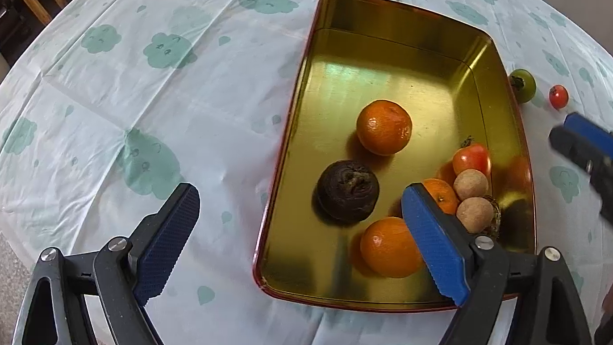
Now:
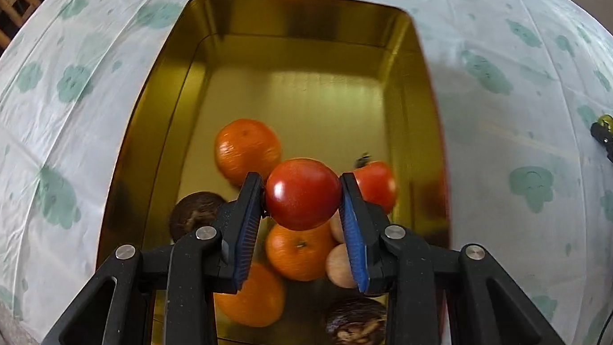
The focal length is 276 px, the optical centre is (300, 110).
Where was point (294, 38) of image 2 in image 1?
[396, 43]
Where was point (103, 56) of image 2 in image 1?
[205, 29]
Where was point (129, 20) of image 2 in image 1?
[231, 0]
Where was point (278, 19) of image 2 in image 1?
[390, 24]
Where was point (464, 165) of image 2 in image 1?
hidden
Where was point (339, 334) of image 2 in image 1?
hidden
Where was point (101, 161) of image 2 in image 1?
[217, 129]
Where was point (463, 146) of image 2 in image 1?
hidden
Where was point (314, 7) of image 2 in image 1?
[422, 20]
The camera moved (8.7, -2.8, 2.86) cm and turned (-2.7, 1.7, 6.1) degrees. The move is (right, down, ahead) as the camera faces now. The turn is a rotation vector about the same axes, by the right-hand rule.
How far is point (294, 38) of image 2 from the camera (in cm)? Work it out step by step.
In image 1: (396, 43)
Lens distortion: too large to triangulate
Estimated depth: about 23.4 cm
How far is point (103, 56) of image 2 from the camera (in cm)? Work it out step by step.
In image 1: (205, 29)
Lens distortion: too large to triangulate
Estimated depth: about 22.4 cm
